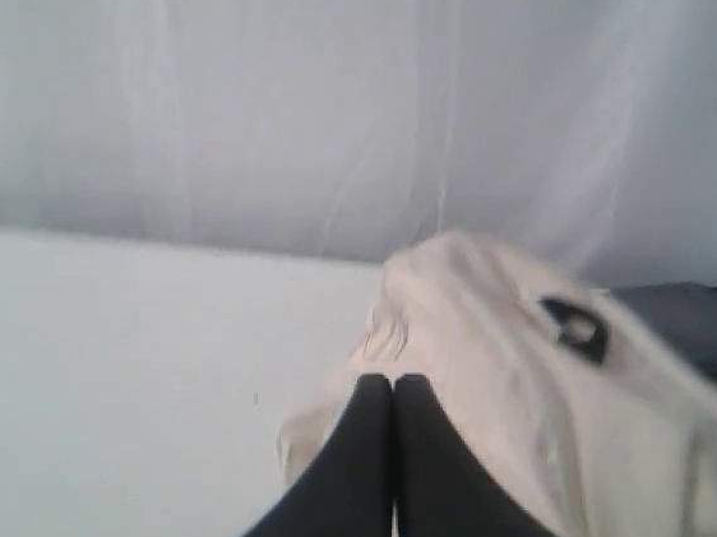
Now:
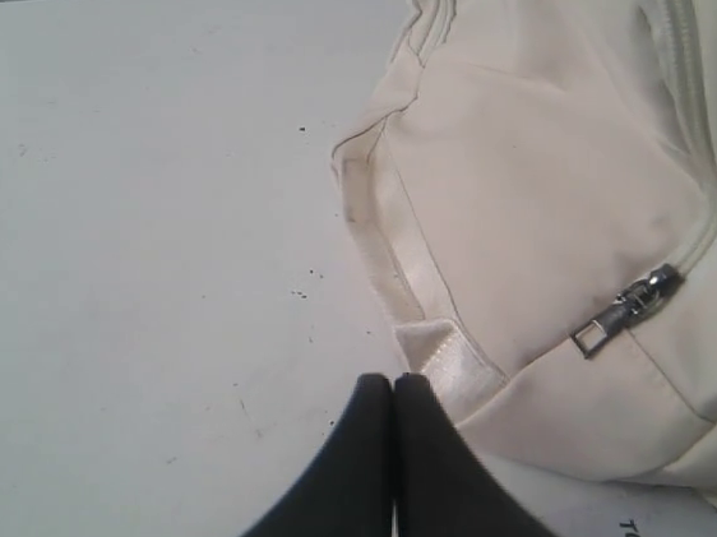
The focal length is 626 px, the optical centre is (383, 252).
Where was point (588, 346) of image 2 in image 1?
out of view
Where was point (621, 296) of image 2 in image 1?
out of view
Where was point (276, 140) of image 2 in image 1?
[234, 411]
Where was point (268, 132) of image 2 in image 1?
[229, 400]
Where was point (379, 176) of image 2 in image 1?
hidden
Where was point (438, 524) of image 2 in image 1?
on the gripper
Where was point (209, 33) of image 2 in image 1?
[193, 292]
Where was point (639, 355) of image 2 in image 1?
out of view
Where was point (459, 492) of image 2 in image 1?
on the gripper
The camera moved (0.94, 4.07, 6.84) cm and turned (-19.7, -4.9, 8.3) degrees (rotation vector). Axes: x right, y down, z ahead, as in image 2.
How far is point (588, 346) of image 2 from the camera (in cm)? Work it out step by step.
In image 1: out of view, so can't triangulate
Estimated depth ≈ 22.0 cm
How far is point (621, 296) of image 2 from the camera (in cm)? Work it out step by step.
In image 1: out of view, so can't triangulate
Estimated depth ≈ 21.9 cm
